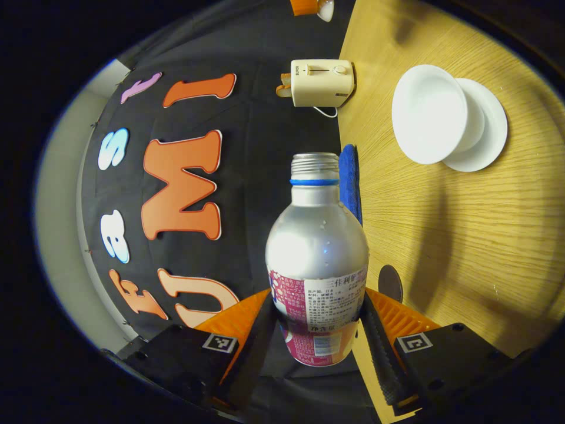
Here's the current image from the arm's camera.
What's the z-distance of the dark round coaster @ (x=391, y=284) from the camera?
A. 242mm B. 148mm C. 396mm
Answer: A
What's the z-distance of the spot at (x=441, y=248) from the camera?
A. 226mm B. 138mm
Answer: B
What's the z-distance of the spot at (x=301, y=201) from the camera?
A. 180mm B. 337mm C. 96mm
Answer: C
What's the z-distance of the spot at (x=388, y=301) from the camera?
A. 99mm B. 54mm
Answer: A
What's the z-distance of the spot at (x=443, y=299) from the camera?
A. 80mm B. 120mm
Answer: B
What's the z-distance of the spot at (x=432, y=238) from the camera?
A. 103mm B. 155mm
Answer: B
